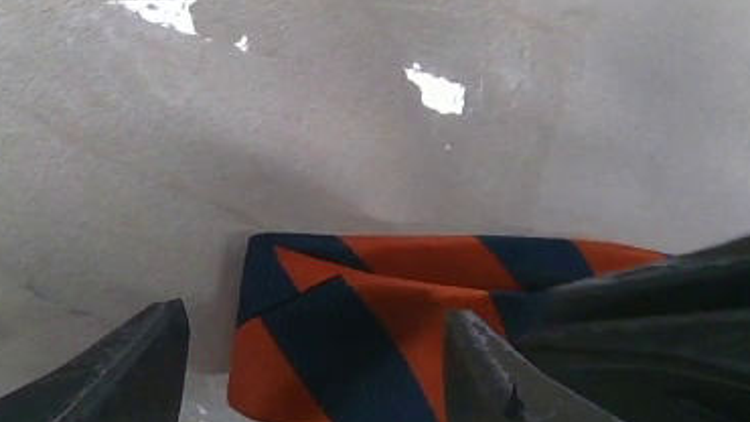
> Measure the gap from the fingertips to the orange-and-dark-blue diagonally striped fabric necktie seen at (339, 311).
1 centimeter
